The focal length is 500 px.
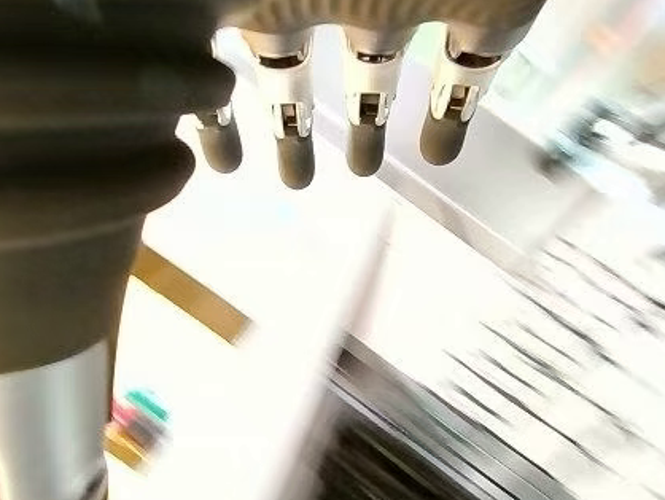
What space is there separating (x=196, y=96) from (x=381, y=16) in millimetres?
35

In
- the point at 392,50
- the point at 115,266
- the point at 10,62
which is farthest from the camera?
the point at 392,50

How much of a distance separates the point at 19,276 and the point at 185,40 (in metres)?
0.034

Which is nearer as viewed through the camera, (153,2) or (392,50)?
(153,2)

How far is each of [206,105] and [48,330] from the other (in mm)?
37

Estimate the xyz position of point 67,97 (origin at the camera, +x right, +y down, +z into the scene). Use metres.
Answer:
(-0.027, -0.015, 0.052)

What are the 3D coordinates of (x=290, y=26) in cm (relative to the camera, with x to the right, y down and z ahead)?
(-0.7, -3.6, 8.5)

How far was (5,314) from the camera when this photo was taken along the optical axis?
62 millimetres

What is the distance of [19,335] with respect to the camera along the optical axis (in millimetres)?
64

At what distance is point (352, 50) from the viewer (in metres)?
0.131

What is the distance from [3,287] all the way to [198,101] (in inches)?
1.31

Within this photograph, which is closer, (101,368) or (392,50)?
(101,368)

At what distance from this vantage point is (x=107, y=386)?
0.288 feet

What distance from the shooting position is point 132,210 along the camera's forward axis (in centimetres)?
6.4

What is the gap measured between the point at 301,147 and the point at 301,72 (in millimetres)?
34

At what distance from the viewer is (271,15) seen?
8.2 centimetres

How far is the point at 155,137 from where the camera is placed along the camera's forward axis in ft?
0.209

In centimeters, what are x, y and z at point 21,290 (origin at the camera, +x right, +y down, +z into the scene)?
(-3.9, 0.5, 6.1)

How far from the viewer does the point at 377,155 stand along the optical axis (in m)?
0.182

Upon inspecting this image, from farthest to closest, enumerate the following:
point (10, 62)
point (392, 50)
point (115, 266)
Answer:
point (392, 50)
point (115, 266)
point (10, 62)

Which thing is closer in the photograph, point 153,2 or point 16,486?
point 153,2

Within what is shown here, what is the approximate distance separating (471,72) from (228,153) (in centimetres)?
7.8

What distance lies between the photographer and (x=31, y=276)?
6.0cm
